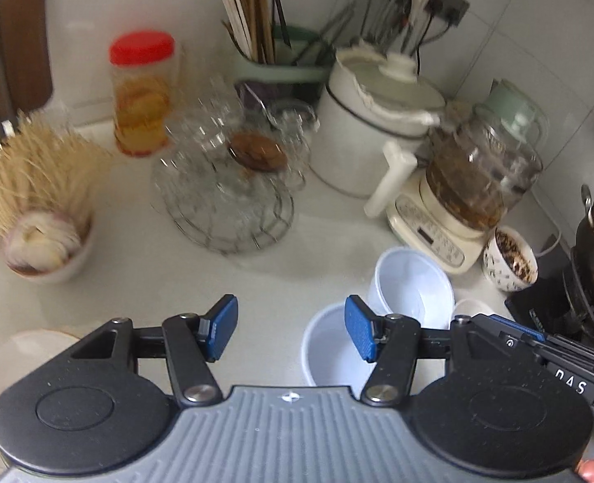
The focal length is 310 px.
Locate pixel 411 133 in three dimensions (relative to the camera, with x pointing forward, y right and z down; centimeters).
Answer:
(38.3, 15.5, -14.5)

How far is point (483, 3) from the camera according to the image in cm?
55.4

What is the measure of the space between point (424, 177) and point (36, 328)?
58.5cm

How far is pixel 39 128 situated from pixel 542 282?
0.882m

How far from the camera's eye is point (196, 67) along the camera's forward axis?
38.5 cm

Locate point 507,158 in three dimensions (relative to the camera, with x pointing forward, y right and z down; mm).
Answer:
(338, 284, -109)

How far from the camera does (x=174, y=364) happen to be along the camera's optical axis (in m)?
0.071

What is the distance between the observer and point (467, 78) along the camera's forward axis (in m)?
0.833

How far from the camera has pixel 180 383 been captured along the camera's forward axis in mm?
63

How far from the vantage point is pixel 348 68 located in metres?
0.373

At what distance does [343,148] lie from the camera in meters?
0.424

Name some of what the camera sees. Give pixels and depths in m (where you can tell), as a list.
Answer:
- white pot [371, 128]: 0.379 m
- pale plate [25, 350]
- red-lidded jar [143, 95]: 0.349 m

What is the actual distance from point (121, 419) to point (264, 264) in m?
0.323

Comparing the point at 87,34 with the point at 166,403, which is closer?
the point at 166,403

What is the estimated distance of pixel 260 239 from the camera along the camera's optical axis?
38.7 centimetres

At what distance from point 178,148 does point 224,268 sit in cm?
14.4

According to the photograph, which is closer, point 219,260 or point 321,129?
point 219,260

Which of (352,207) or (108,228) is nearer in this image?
(108,228)
